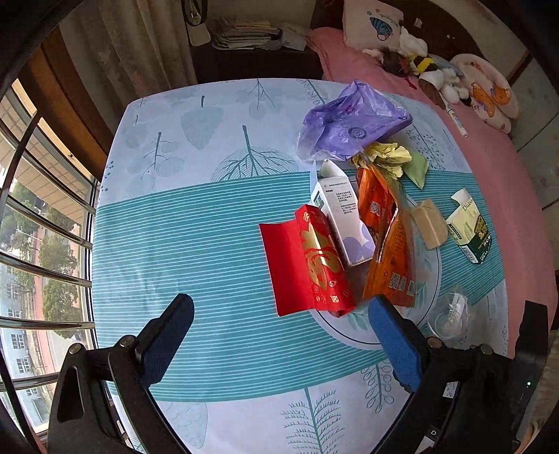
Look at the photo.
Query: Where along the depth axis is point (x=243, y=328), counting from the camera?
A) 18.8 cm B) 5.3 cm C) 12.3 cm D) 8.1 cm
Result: A
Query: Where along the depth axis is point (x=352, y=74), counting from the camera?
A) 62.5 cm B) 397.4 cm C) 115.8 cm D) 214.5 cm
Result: A
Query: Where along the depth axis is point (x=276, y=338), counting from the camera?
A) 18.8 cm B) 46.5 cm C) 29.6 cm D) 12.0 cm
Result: A
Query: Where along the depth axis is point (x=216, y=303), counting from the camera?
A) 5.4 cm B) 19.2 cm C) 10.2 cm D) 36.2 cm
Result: B
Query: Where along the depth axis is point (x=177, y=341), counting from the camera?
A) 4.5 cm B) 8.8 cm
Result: B
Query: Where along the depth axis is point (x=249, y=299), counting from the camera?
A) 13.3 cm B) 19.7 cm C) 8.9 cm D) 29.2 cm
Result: B
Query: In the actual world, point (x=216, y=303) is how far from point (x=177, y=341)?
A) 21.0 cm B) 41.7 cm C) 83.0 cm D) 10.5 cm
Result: D
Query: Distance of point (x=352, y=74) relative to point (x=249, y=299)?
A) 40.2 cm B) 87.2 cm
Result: B
